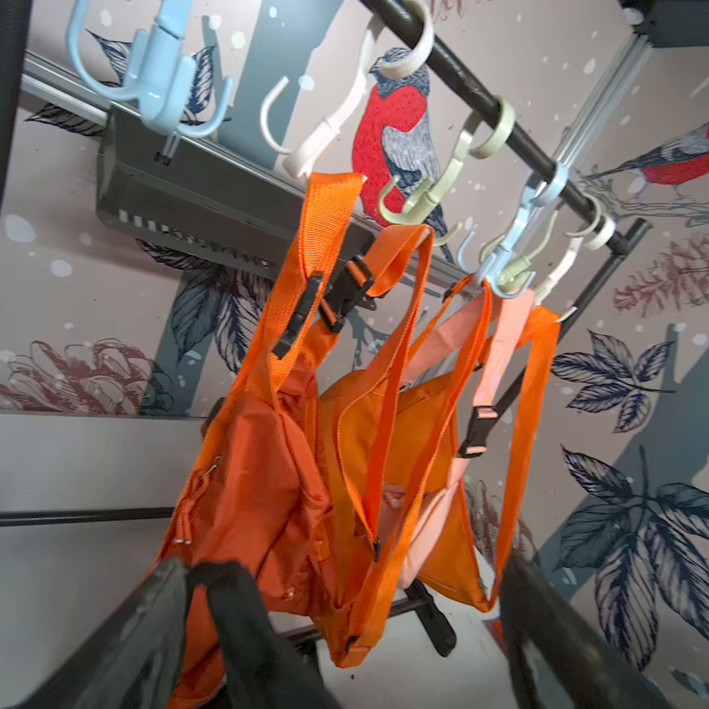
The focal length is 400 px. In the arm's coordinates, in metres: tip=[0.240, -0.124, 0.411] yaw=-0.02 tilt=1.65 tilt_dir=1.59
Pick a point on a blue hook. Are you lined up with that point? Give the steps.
Blue hook: at (159, 77)
Going straight down, the gripper lands: below the picture
Offset right in the picture: about -0.142 m
Offset up in the picture: about 0.173 m
Picture right, in the arm's axes = (cos(yaw), sin(yaw)) = (cos(-0.02), sin(-0.02)) = (1.000, -0.020)
Picture up, in the arm's axes = (-sin(yaw), cos(yaw)) = (0.020, 1.000)
Move = offset right * picture right + offset up * picture up = -0.142 * (1.000, -0.020) + 0.173 * (0.020, 1.000) = (-0.139, 0.176) m
Goal = tip + move = (0.240, -0.124) + (-0.139, 0.176) = (0.101, 0.052) m
Length of the move = sqrt((-0.139)^2 + 0.176^2) = 0.224 m
Lined up (within 0.02 m)? 0.224 >= 0.02, so no
